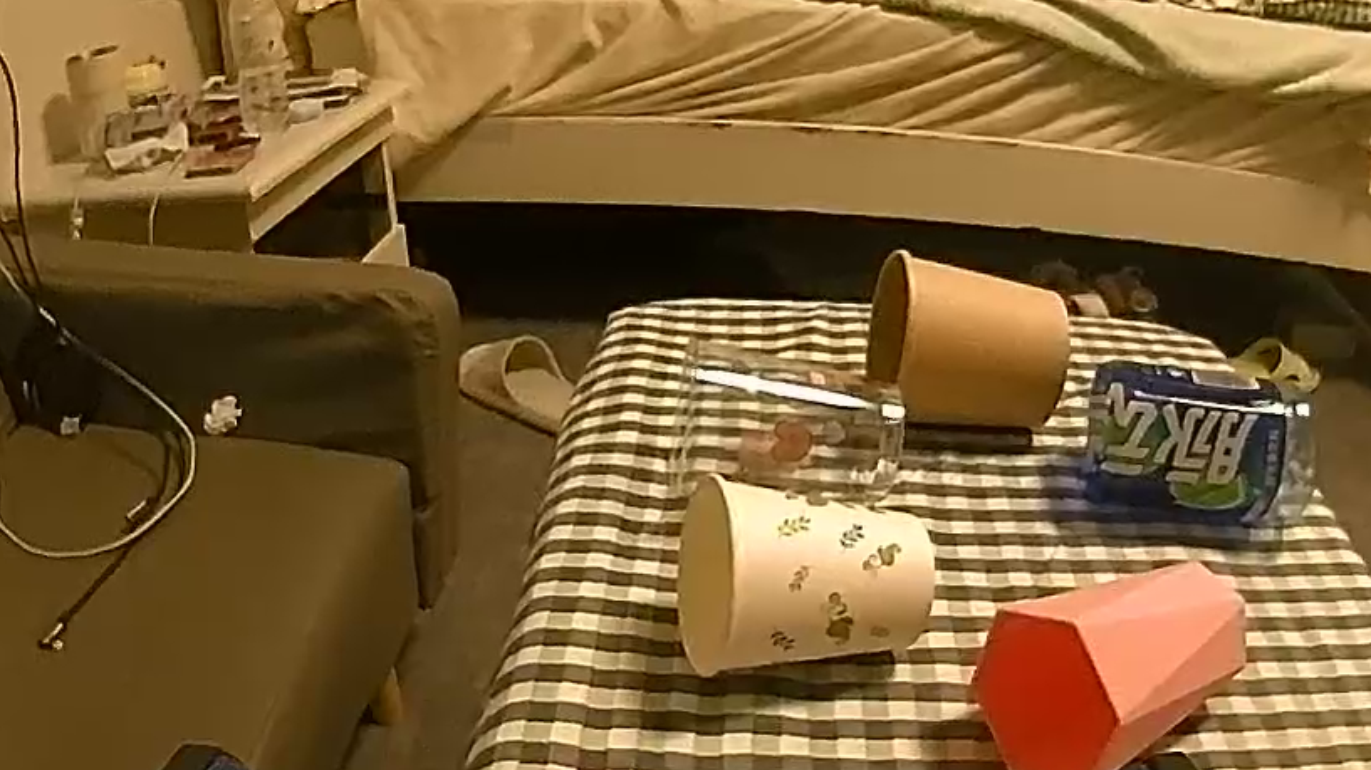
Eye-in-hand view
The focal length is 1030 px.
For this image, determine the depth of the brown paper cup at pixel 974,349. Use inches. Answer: 18.8 in
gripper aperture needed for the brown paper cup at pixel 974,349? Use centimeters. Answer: 7.4 cm
